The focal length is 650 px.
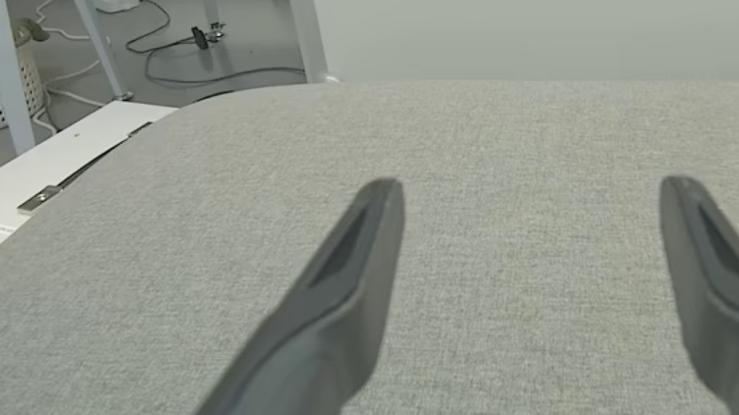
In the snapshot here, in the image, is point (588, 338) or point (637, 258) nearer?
point (588, 338)

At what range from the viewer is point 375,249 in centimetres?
9.1

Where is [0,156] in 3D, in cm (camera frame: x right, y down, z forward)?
(-66.3, -9.8, 132.4)

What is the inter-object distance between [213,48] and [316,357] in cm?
166.9

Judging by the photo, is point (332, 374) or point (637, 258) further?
point (637, 258)

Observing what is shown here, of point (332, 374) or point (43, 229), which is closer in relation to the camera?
point (332, 374)

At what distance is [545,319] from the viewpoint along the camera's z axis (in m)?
0.263

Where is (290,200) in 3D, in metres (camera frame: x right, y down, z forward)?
(-0.041, -0.005, 0.371)

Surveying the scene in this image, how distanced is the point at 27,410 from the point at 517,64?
56.6 centimetres

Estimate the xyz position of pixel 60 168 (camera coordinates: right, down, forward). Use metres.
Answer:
(-0.367, -0.050, 0.867)

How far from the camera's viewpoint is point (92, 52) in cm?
168.5

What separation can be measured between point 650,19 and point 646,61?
49mm

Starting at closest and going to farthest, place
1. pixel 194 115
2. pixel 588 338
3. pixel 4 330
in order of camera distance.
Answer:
pixel 588 338, pixel 4 330, pixel 194 115

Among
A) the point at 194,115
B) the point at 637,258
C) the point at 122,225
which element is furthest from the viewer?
the point at 194,115

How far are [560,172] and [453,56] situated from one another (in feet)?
1.369

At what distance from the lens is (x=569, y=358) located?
0.246 metres

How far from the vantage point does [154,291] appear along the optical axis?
0.333 meters

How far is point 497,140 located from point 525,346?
16.1 centimetres

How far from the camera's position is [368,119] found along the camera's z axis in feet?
1.445

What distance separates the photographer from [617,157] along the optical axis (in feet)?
1.138

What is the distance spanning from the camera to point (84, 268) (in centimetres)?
36.3

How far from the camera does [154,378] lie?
28.7 cm

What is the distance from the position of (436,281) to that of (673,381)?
0.109 meters
